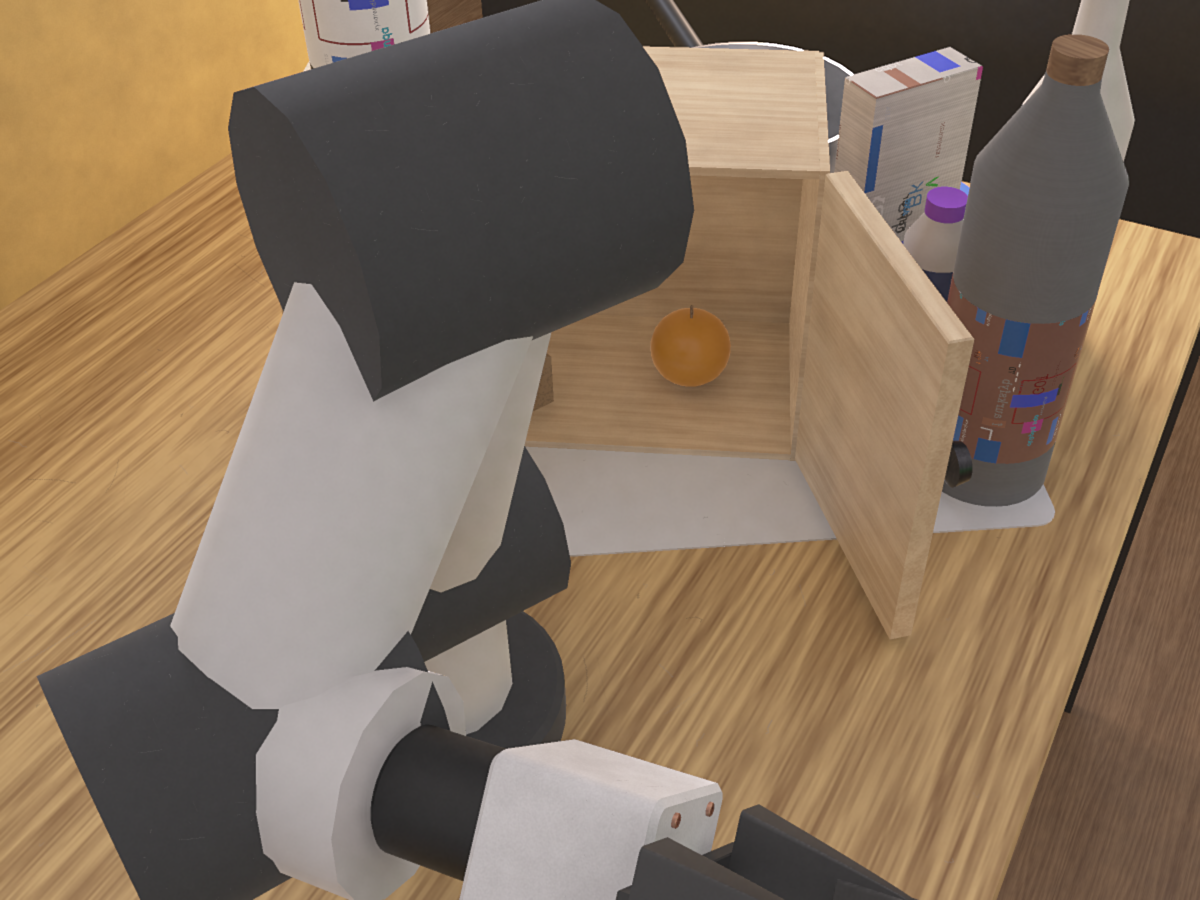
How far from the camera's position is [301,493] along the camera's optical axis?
0.440 meters

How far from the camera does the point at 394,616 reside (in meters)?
0.466

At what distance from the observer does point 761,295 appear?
1032 millimetres

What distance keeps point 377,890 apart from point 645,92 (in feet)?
0.962

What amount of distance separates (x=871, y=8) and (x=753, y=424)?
63.4 centimetres

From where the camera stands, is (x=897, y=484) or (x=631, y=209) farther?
(x=897, y=484)

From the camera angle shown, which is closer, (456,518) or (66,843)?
(456,518)

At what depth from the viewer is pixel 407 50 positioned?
41.9 centimetres

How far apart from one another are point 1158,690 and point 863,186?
1.193 meters

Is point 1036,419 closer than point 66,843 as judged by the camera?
No

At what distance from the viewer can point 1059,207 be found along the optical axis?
742mm

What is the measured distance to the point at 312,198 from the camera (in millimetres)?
398

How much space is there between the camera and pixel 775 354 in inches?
40.08

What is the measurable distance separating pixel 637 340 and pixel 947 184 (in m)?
0.283

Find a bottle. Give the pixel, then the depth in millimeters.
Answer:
(1034, 270), 771 millimeters

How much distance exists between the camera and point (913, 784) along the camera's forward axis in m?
0.740

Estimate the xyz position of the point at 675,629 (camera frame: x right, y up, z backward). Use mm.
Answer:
(47, -112, -826)

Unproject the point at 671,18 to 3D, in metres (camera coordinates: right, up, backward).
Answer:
(0.065, 0.392, -1.197)
